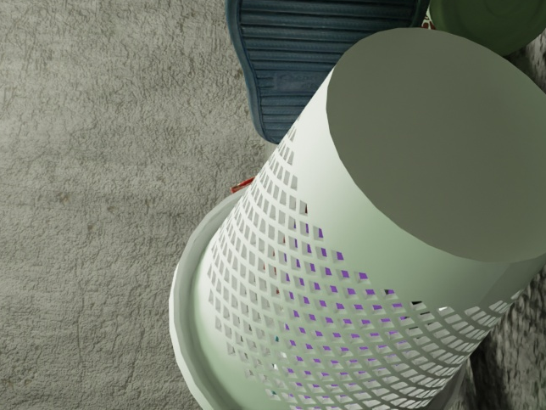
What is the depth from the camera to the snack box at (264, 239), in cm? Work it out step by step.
Edge pixels: (277, 164), (276, 295)
Real span across the view ≈ 14.3 cm
Apparent span = √((277 − 276)² + (295 − 164)²) = 131 px
Focal length ≈ 780 px
Depth = focal length × real span / apparent span = 780 × 14.3 / 131 = 85.1 cm
